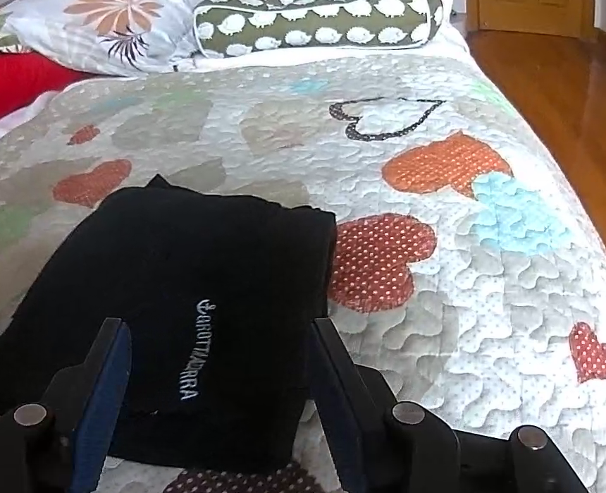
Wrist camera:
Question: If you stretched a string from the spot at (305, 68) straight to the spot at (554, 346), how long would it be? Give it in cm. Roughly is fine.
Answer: 50 cm

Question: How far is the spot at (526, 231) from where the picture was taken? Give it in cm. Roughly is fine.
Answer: 30 cm

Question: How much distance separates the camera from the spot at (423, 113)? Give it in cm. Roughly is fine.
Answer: 43 cm

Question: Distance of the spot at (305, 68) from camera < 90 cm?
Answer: Yep

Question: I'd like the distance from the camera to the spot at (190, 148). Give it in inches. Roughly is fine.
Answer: 18 in

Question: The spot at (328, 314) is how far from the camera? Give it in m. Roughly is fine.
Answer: 0.26 m

